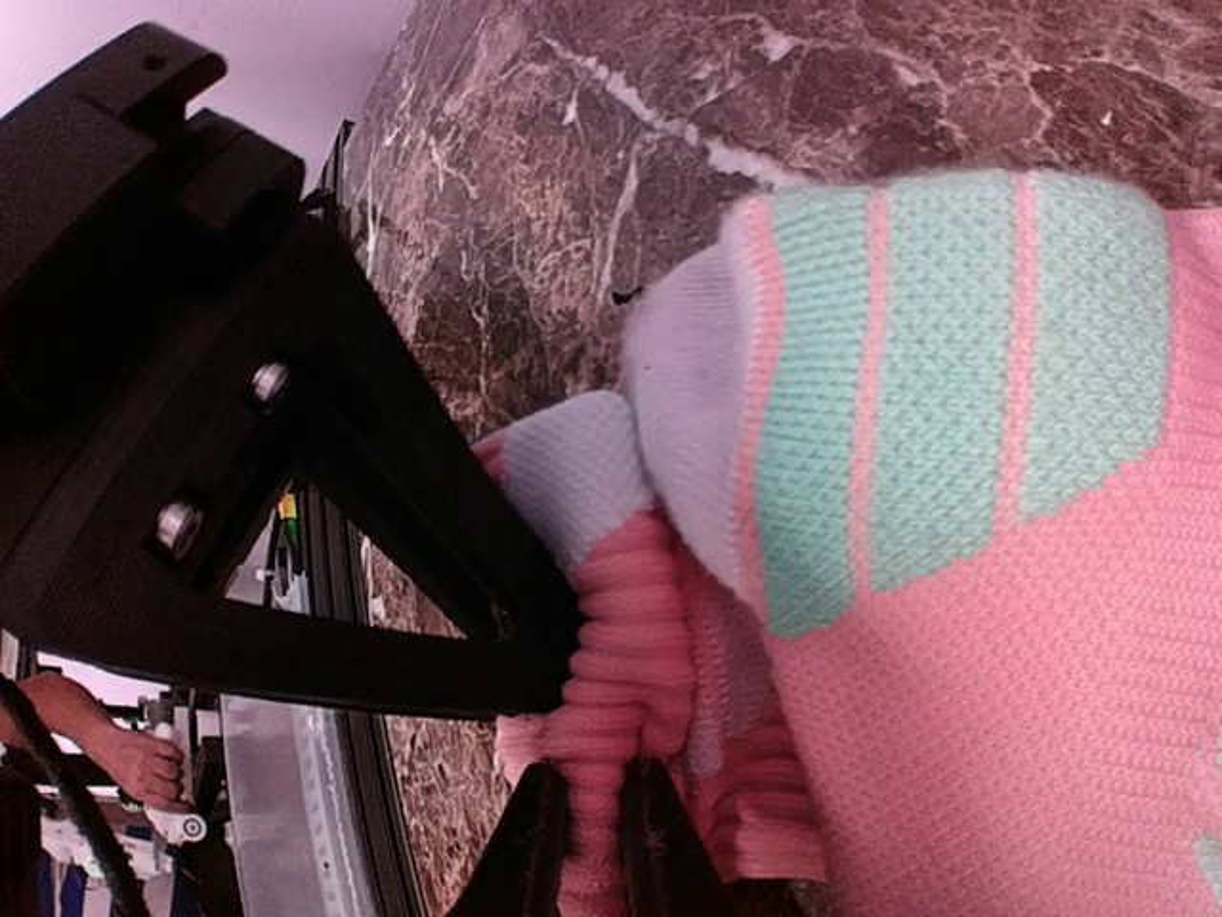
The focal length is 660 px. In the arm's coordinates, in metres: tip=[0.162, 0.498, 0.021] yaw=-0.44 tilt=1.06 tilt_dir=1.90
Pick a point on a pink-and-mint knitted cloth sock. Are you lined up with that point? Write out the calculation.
Pink-and-mint knitted cloth sock: pixel (898, 564)
Where the gripper would land if lowered vertically: (661, 776)
Gap right in the picture ≈ 0.052 m
Gap up in the picture ≈ 0.032 m
Picture right, in the arm's axes = (cos(yaw), sin(yaw)) = (cos(-0.44), sin(-0.44)) = (0.905, -0.426)
Picture up, in the arm's axes = (-sin(yaw), cos(yaw)) = (0.426, 0.905)
Move = gap right × picture right + gap up × picture up = 0.052 × (0.905, -0.426) + 0.032 × (0.426, 0.905) = (0.061, 0.007) m
Goal = tip + move = (0.162, 0.498) + (0.061, 0.007) = (0.223, 0.505) m
Length of the move = √(0.061² + 0.007²) = 0.061 m
Lined up (within 0.02 m)? 0.061 ≥ 0.02, so no
